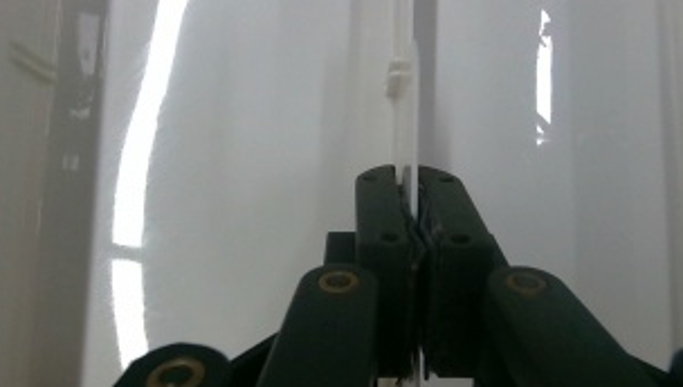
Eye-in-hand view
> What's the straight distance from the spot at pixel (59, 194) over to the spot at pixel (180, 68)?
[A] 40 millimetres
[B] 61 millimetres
[B]
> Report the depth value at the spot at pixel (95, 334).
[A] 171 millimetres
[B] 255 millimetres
[A]
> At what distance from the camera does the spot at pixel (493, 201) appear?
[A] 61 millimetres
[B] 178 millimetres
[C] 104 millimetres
[B]
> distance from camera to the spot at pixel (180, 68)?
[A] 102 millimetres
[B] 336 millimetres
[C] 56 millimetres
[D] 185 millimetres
[D]
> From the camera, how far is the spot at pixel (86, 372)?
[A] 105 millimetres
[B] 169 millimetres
[B]
